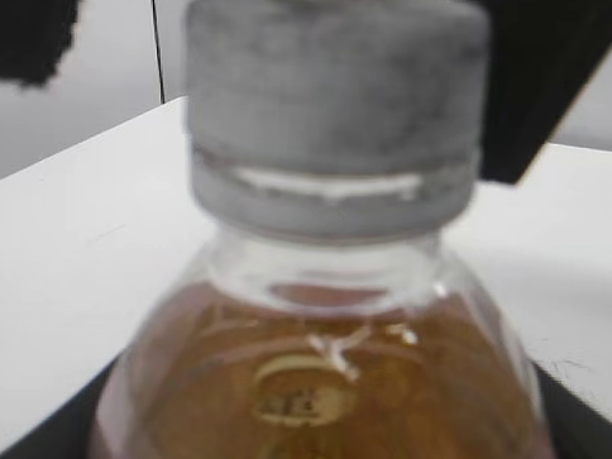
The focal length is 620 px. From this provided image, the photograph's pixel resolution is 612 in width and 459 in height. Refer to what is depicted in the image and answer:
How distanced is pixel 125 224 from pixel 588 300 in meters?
0.315

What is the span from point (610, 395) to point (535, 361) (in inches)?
1.47

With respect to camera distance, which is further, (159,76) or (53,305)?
(159,76)

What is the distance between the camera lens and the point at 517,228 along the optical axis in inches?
18.03

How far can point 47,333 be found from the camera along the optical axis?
34.6 centimetres

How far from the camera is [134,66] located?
28.21 inches

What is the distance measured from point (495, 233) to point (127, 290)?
0.843 ft

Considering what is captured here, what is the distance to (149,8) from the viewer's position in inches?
27.92

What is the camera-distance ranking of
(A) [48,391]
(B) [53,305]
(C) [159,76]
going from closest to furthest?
1. (A) [48,391]
2. (B) [53,305]
3. (C) [159,76]

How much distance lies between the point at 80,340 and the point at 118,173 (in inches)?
8.77

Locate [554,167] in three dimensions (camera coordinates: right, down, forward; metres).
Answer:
(0.221, -0.055, 0.555)

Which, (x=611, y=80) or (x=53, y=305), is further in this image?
(x=611, y=80)

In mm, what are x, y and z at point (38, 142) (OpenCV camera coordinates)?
(-275, -90, 640)

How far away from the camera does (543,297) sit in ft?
1.257

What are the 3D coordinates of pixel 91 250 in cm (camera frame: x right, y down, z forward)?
(-14.5, 1.4, 42.2)

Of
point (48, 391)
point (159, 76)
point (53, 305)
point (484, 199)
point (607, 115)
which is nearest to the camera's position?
point (48, 391)

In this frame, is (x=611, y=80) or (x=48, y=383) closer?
(x=48, y=383)

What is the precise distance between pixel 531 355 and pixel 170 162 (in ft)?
1.144

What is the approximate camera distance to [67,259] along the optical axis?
1.351 feet

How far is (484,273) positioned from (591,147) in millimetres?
286

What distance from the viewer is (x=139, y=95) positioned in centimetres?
73.5

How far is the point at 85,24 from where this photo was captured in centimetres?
64.7

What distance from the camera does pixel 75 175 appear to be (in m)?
0.528
